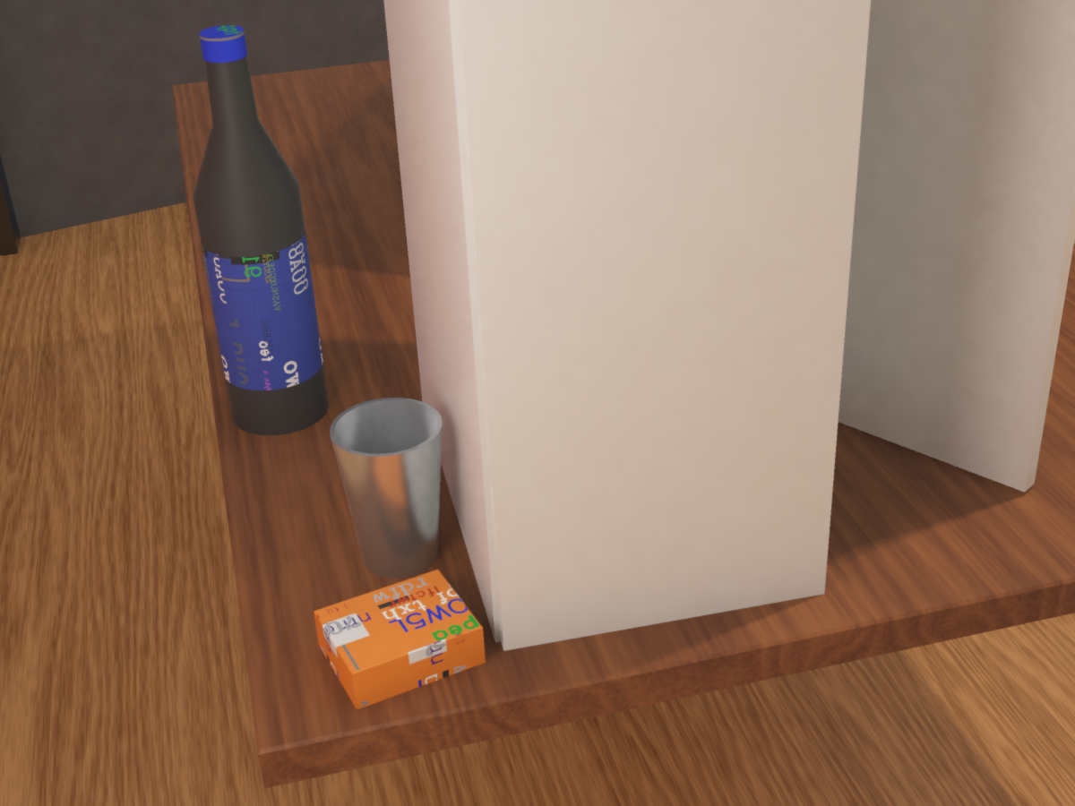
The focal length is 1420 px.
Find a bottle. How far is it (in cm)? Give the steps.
Location: (255, 256)
Edge pixels: (217, 26), (287, 432)
Size in the image = √((287 − 217)² + (432 − 26)²) = 412 px
Actual size ≈ 30.5 cm
Distance = focal length × actual size / size in the image = 1420 × 30.5 / 412 = 105.1 cm
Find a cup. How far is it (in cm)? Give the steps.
Location: (391, 482)
Edge pixels: (381, 576), (387, 397)
Size in the image = √((387 − 381)² + (576 − 397)²) = 179 px
Actual size ≈ 11.6 cm
Distance = focal length × actual size / size in the image = 1420 × 11.6 / 179 = 92.0 cm
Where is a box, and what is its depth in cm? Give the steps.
Location: (399, 638)
Edge pixels: (330, 662), (469, 611)
Size in the image = √((469 − 330)² + (662 − 611)²) = 148 px
Actual size ≈ 8.7 cm
Distance = focal length × actual size / size in the image = 1420 × 8.7 / 148 = 83.5 cm
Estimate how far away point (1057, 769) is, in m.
1.63
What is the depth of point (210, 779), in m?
1.67
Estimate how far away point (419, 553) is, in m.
0.92
